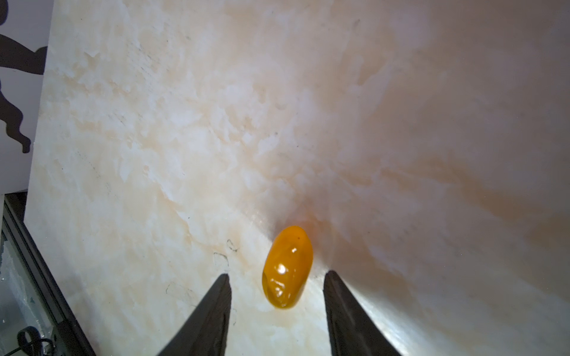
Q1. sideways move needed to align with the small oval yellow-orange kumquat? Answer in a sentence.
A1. Taken left-right from the claw, the small oval yellow-orange kumquat is located 0.006 metres to the right.

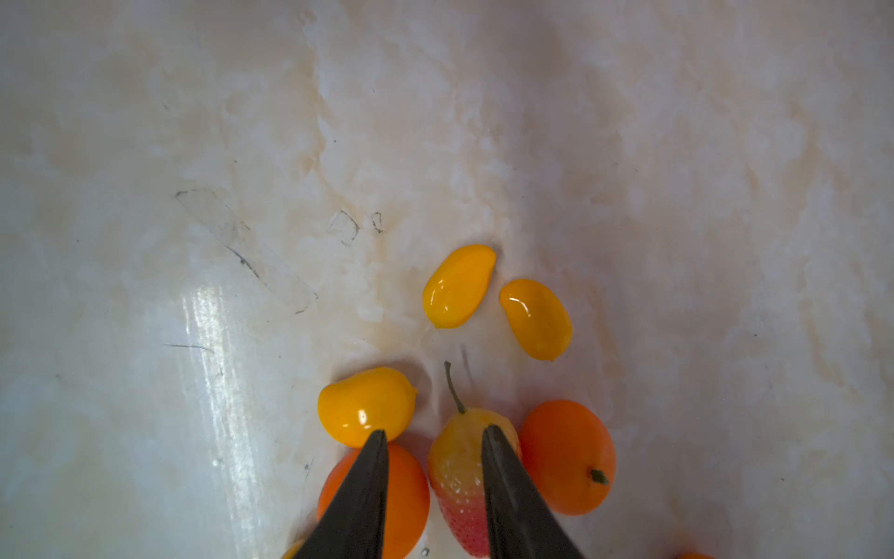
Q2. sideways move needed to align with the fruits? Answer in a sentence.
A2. Taken left-right from the claw, the fruits is located 0.012 metres to the right.

